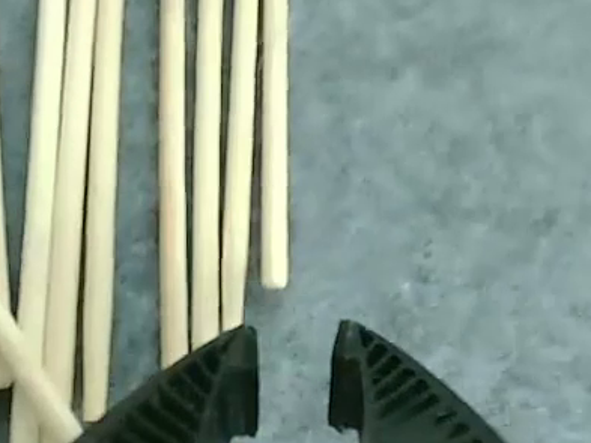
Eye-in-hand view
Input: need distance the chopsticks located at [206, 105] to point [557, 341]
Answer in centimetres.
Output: 10.0 cm
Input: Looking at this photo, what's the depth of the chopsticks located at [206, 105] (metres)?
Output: The camera is 0.147 m from the chopsticks located at [206, 105].
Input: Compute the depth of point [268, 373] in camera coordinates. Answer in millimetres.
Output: Maybe 145 mm.
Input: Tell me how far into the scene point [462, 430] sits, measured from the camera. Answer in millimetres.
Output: Its depth is about 96 mm.
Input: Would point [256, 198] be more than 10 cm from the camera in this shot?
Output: yes
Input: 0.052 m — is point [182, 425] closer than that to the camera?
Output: no
